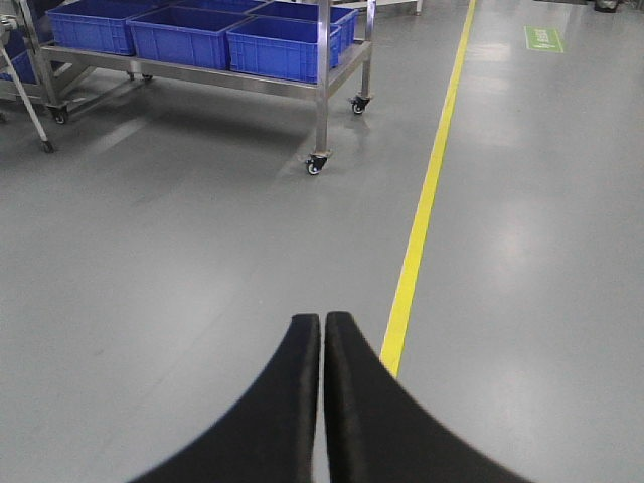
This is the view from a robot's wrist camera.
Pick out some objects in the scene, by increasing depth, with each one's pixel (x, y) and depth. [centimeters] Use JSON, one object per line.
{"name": "blue plastic crate", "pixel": [280, 48], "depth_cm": 208.1}
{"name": "blue plastic crate", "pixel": [183, 35], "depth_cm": 217.5}
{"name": "blue plastic crate", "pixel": [93, 25], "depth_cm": 233.3}
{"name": "metal rolling cart", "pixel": [51, 86], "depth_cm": 257.7}
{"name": "blue plastic crate", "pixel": [21, 63], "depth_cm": 258.1}
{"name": "metal rolling cart", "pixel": [58, 68], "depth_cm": 268.1}

